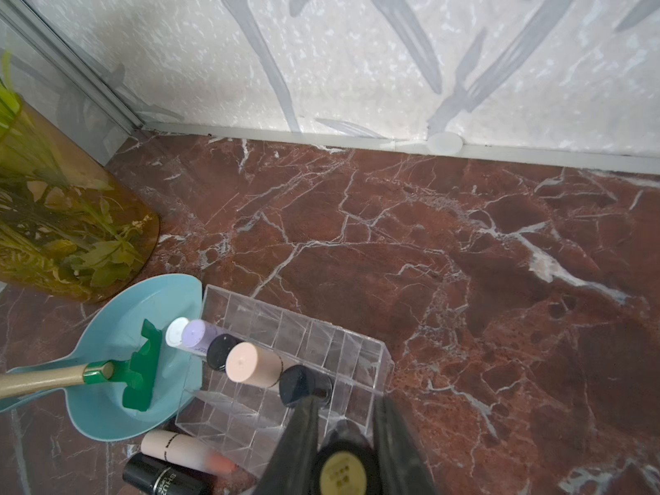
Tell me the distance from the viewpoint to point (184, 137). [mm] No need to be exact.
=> Maybe 480mm.
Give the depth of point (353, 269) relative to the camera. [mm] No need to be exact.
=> About 273mm from the camera.
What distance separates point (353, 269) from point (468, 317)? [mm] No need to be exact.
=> My estimate is 109mm.
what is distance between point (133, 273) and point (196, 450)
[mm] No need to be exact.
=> The distance is about 224mm.
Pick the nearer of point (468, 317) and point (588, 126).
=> The nearer one is point (468, 317).
